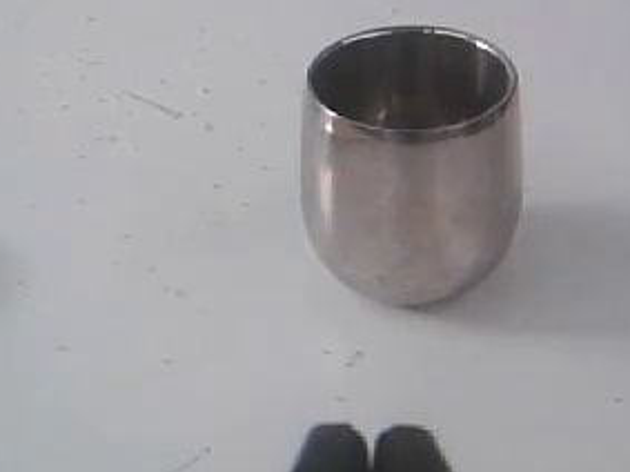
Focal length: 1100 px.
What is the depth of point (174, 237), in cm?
39.1
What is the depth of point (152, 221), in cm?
39.9
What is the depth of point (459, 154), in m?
0.32
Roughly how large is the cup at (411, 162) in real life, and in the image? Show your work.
Real size: about 9.2 cm
Edge pixels: (411, 27), (411, 306)
Apparent size = 306 - 27 = 279 px
